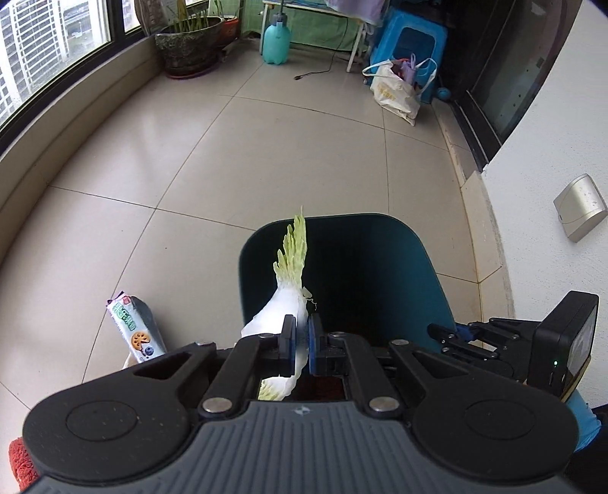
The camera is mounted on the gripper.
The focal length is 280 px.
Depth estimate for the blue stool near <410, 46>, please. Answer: The blue stool near <410, 46> sits 999 mm from the camera.
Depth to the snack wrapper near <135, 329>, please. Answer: In camera coordinates, the snack wrapper near <135, 329> has a depth of 450 mm.
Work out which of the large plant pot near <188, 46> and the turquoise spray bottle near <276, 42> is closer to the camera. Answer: Comparing the large plant pot near <188, 46> and the turquoise spray bottle near <276, 42>, the smaller distance from the camera belongs to the large plant pot.
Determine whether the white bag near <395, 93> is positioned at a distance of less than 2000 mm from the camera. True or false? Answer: True.
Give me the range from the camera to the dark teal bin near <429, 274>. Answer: The camera depth at the dark teal bin near <429, 274> is 333 mm.
